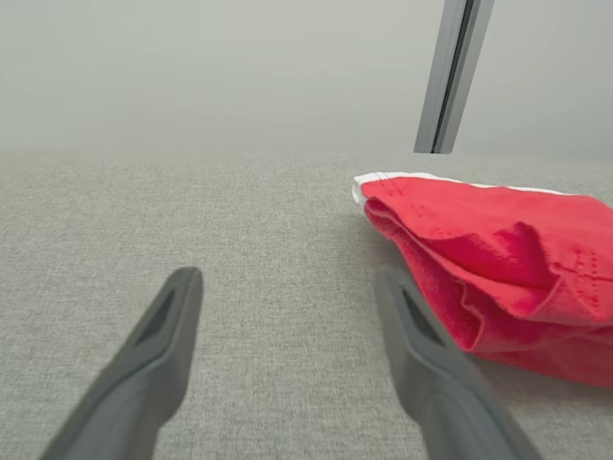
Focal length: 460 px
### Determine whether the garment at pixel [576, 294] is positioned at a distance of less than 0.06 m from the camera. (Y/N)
N

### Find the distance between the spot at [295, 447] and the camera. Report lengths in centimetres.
17.1 cm

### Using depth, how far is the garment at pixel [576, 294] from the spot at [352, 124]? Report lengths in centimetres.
60.9 cm

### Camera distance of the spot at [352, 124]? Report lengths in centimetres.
72.4 cm

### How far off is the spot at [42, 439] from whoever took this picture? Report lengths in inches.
6.6 in

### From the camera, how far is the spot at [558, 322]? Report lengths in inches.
5.8 in

